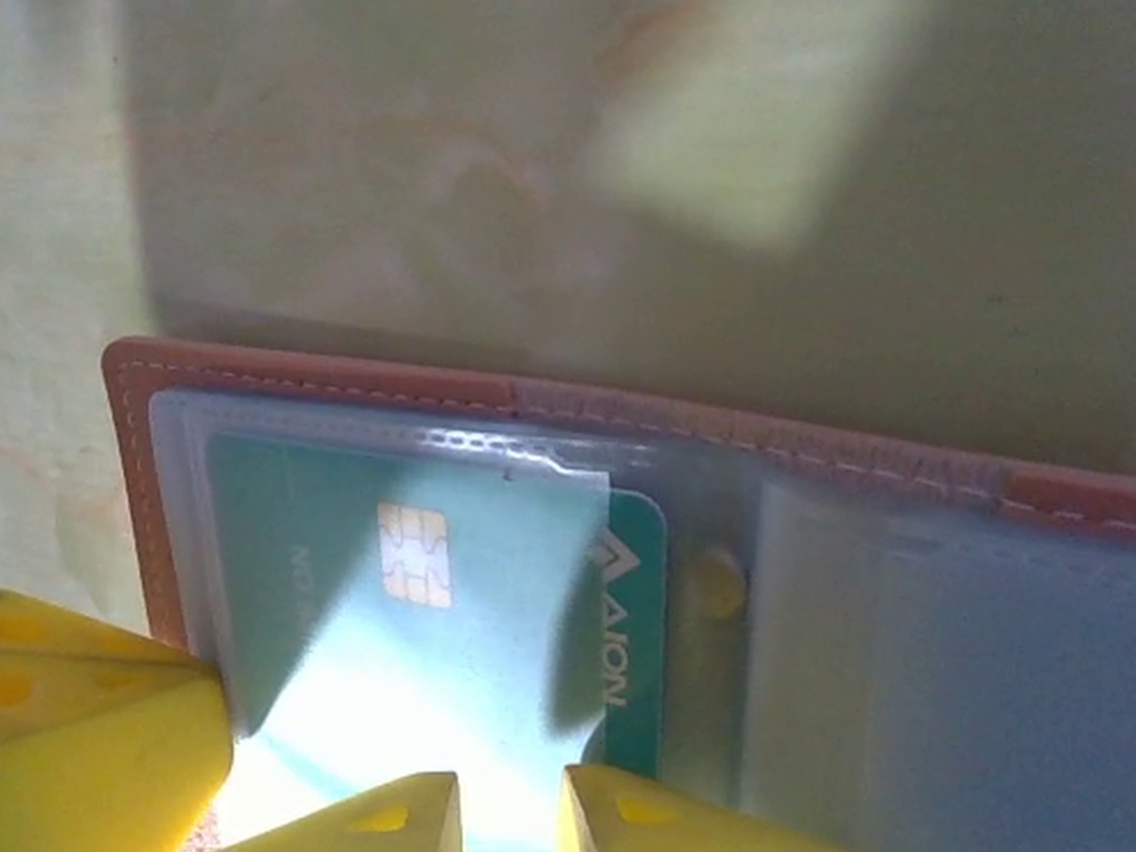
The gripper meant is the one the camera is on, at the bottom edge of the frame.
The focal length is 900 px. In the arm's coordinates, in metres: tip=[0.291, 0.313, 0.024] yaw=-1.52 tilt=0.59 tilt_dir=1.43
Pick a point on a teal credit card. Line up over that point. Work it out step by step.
Teal credit card: at (427, 601)
Where the gripper would land: (548, 774)
Offset right in the image ≈ -0.014 m
Offset up in the image ≈ 0.019 m
Image right, in the arm's axes = (cos(yaw), sin(yaw)) = (cos(-1.52), sin(-1.52)) = (0.051, -0.999)
Image up, in the arm's axes = (-sin(yaw), cos(yaw)) = (0.999, 0.051)
Move = offset right × image right + offset up × image up = -0.014 × (0.051, -0.999) + 0.019 × (0.999, 0.051) = (0.018, 0.015) m
Goal = tip + move = (0.291, 0.313) + (0.018, 0.015) = (0.309, 0.328) m
Length of the move = √(0.018² + 0.015²) = 0.023 m
Lined up before the move (within 0.02 m)? 0.023 ≥ 0.02, so no
